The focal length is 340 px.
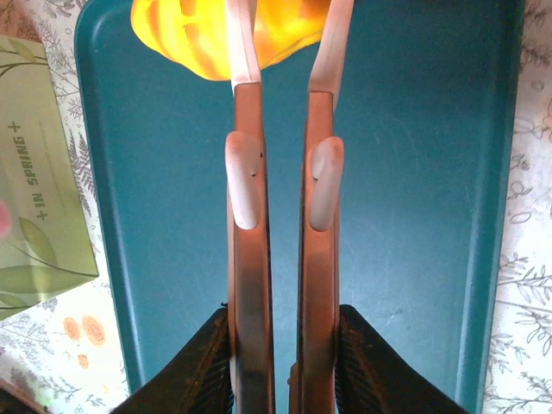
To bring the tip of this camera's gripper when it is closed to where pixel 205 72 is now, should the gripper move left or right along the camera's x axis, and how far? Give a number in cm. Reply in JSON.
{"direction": "left", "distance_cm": 3.9}

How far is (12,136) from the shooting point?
254mm

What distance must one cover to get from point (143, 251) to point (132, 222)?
0.080ft

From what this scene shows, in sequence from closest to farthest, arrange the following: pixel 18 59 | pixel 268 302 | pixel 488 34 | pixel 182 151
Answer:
1. pixel 268 302
2. pixel 488 34
3. pixel 182 151
4. pixel 18 59

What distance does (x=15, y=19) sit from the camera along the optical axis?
0.937ft

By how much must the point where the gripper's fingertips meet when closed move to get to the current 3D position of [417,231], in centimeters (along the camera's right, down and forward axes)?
(6.9, -2.1, 7.3)

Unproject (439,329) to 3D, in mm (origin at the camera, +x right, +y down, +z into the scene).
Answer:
(85, 63, 175)

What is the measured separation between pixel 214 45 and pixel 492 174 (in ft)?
0.463

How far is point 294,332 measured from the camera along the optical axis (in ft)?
0.706

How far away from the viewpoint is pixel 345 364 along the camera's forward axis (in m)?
0.078

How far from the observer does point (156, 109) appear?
0.229m

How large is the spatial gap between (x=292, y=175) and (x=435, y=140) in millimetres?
76

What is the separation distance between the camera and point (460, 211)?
15.9 centimetres

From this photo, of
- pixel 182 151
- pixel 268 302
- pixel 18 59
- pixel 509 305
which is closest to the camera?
pixel 268 302

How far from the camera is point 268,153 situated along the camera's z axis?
19.8 centimetres

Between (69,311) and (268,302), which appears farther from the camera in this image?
(69,311)

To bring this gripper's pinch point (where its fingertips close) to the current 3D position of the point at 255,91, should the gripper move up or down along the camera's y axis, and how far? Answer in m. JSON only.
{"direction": "up", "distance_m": 0.063}

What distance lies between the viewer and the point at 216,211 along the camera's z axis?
0.224 m

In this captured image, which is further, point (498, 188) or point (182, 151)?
point (182, 151)

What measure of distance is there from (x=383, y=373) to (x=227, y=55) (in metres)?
0.149

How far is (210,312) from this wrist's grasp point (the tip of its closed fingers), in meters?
0.164

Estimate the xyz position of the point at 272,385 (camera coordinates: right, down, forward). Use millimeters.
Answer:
(-1, 41, 78)

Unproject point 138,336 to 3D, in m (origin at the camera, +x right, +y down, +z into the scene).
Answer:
(-0.124, 0.113, 0.297)

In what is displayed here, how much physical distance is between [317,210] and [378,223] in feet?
0.345

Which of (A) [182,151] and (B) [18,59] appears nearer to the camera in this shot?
(A) [182,151]

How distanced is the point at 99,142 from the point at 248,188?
227 millimetres

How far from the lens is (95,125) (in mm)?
255
